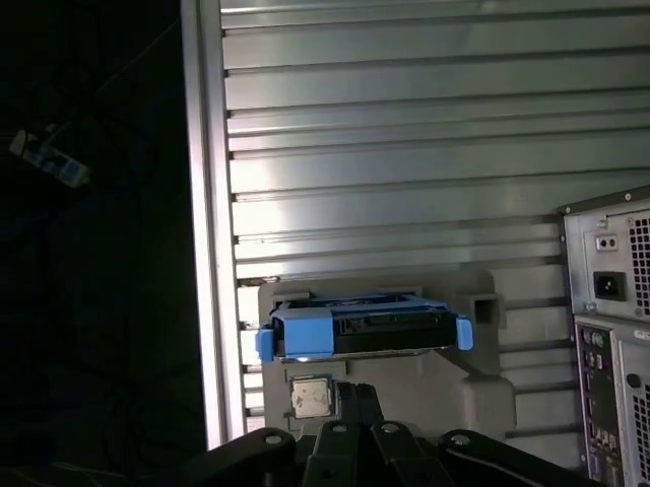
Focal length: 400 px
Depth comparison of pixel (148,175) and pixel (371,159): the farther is pixel (148,175).
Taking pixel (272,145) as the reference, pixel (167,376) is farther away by 797 mm.
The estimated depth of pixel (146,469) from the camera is 1171 mm.
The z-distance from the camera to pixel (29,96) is 1188 mm.
